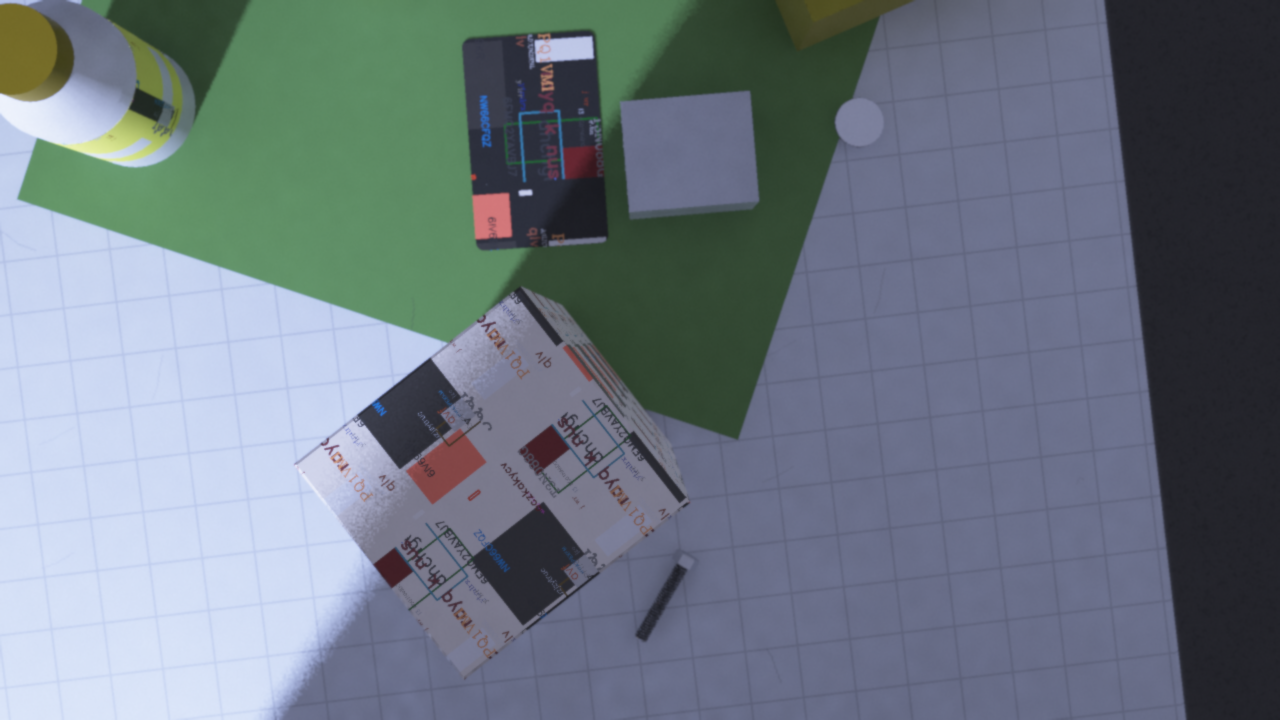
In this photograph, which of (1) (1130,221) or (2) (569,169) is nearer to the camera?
(2) (569,169)

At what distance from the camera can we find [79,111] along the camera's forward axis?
1.468ft

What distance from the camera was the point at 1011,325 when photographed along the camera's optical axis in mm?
531

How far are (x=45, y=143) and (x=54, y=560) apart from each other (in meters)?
0.17

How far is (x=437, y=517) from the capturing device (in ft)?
1.11

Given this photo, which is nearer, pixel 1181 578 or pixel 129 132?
pixel 129 132

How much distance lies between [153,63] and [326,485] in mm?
229

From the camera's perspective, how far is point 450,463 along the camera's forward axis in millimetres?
338

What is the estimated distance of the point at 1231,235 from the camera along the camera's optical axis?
1138mm

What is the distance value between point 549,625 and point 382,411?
0.718 ft

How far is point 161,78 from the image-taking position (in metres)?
0.49

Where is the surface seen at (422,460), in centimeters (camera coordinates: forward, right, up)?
(33.8, -5.7, -2.6)

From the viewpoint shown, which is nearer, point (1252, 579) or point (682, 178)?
point (682, 178)

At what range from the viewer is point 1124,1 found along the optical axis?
113.4cm

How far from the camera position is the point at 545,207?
0.53m

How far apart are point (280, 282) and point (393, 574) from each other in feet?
0.74

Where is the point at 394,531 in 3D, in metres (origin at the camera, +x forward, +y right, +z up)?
(0.338, -0.064, -0.045)

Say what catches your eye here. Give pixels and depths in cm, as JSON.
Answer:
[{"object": "card", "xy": [535, 140], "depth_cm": 52.7}, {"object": "bolt", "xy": [666, 592], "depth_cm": 52.5}]
